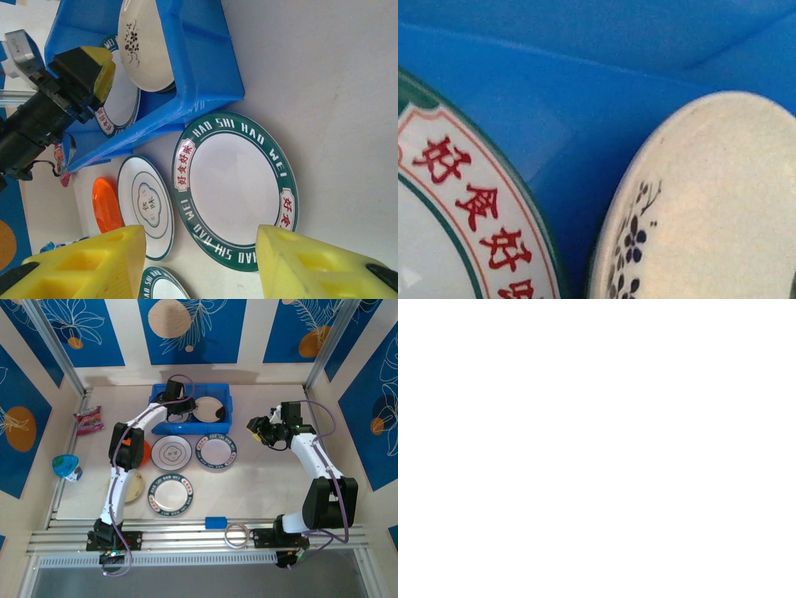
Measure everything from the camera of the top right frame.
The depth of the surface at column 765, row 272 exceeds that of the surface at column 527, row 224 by 1.8 inches.
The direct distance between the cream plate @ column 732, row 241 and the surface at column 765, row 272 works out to 0.9 inches.
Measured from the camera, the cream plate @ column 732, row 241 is 6.3 inches away.
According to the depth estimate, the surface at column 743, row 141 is 6.5 inches from the camera.
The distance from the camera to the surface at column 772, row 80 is 7.5 inches.
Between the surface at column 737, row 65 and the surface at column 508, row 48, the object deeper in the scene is the surface at column 737, row 65.
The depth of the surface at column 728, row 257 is 6.3 inches.
